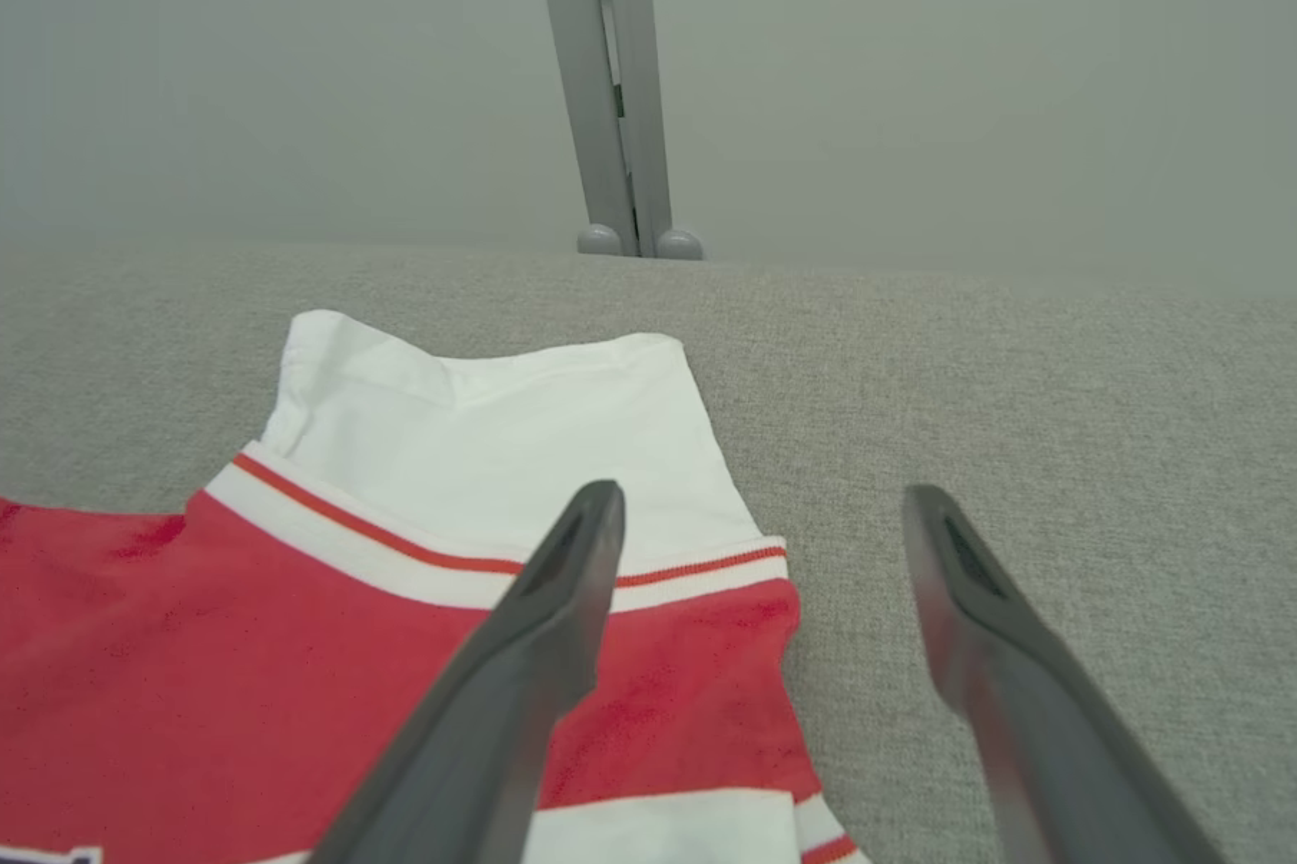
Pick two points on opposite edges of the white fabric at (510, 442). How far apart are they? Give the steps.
Physical span ≈ 13.3 cm
Edge pixels: (266, 425), (721, 457)
Span in pixels = √((721 − 266)² + (457 − 425)²) = 456 px
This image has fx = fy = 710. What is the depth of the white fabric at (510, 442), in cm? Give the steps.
Depth = focal length × physical span ÷ span in pixels = 710 × 13.3 ÷ 456 = 20.7 cm
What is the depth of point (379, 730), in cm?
15.4
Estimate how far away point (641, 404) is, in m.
0.237
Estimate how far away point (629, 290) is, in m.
0.317
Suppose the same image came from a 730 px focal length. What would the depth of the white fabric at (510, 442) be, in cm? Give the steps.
Depth = focal length × physical span ÷ span in pixels = 730 × 13.3 ÷ 456 = 21.3 cm
